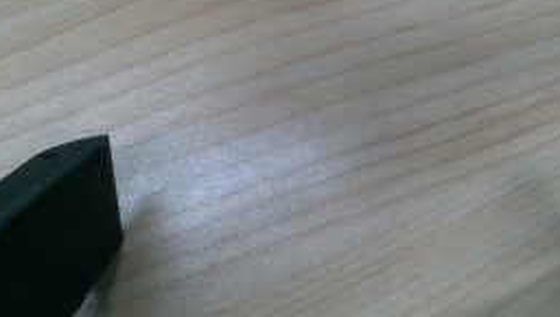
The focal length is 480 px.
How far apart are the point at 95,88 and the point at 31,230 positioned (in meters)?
0.062

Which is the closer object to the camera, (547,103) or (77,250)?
(77,250)

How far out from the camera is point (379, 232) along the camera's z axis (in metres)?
0.102

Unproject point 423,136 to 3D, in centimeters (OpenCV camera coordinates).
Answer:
(3.4, -0.5, 11.2)

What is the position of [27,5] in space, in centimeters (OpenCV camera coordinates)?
(-7.0, -4.3, 13.2)

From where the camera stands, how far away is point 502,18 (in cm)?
12.5

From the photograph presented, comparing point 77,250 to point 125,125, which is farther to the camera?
point 125,125

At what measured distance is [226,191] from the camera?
0.353 feet

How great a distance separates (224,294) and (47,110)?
6.3 centimetres

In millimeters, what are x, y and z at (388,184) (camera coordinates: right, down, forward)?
(24, 6, 107)

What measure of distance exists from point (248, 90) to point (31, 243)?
0.065 metres

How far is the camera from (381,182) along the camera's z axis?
0.107m

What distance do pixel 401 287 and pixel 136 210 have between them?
0.192 ft

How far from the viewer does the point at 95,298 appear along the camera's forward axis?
0.320ft

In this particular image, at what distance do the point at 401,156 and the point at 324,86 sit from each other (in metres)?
0.026

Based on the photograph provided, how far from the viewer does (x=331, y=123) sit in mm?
114

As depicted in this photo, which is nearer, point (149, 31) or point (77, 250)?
point (77, 250)

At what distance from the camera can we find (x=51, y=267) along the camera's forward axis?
2.77 inches

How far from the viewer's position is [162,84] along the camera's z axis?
0.120 m

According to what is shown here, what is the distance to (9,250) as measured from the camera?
62 mm

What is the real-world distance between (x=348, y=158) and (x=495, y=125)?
37mm
